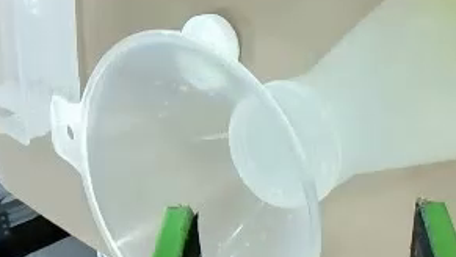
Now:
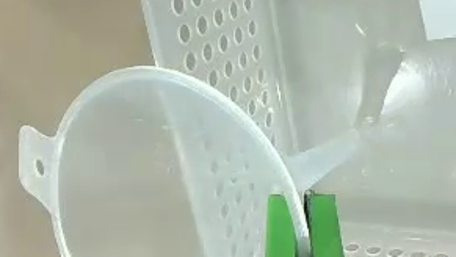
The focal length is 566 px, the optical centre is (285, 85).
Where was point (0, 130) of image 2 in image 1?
hidden
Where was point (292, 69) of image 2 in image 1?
out of view
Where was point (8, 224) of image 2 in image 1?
out of view
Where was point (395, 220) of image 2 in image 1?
out of view
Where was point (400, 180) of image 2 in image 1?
out of view
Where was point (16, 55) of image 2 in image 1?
out of view
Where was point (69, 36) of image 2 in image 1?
out of view
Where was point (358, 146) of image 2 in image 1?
out of view
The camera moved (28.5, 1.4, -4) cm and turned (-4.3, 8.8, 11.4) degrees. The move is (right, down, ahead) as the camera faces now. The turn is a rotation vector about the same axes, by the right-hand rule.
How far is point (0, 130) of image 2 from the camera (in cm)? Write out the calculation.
Same point in image 1: hidden, so can't triangulate
Estimated depth: about 42.5 cm
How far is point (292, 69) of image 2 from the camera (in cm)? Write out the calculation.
Same point in image 1: out of view, so can't triangulate
Estimated depth: about 28.9 cm
